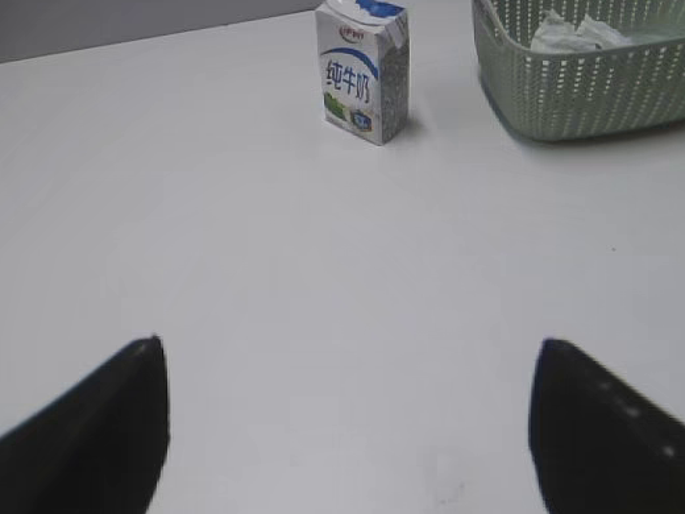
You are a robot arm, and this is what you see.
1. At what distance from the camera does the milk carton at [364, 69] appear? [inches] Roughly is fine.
approximately 19 inches
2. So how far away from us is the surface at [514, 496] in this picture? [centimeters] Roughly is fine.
approximately 34 centimeters
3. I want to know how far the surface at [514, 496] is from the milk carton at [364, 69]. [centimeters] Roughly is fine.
approximately 30 centimeters
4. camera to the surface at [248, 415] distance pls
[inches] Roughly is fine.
approximately 15 inches
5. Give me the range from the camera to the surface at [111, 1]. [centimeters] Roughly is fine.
approximately 63 centimeters
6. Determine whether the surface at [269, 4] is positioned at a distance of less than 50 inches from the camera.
yep
